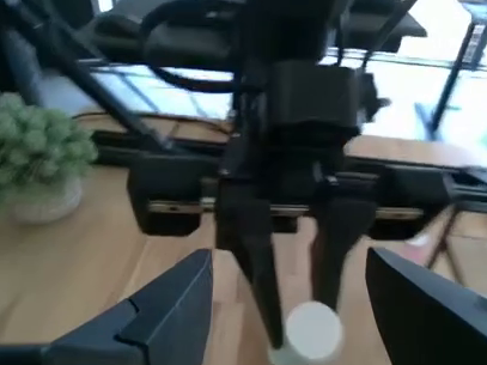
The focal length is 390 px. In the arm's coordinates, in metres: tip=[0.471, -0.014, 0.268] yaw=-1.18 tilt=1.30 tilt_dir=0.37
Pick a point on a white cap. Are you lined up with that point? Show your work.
White cap: at (314, 323)
Where the gripper would land if lowered straight down: below the image
Offset right in the image ≈ 0.020 m
Offset up in the image ≈ 0.031 m
Image right, in the arm's axes = (cos(yaw), sin(yaw)) = (cos(-1.18), sin(-1.18)) = (0.381, -0.925)
Image up, in the arm's axes = (-sin(yaw), cos(yaw)) = (0.925, 0.381)
Move = offset right * image right + offset up * image up = 0.020 * (0.381, -0.925) + 0.031 * (0.925, 0.381) = (0.036, -0.007) m
New position = tip + move = (0.471, -0.014) + (0.036, -0.007) = (0.507, -0.021) m
Length of the move = sqrt(0.036^2 + (-0.007)^2) = 0.037 m
Lined up (within 0.02 m)? 0.037 >= 0.02, so no
